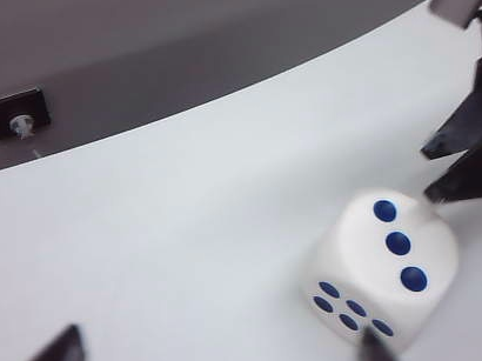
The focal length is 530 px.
1. How do the dice and the dark wall socket compare, which is closer to the camera? Tell me briefly.
The dice is nearer the lens.
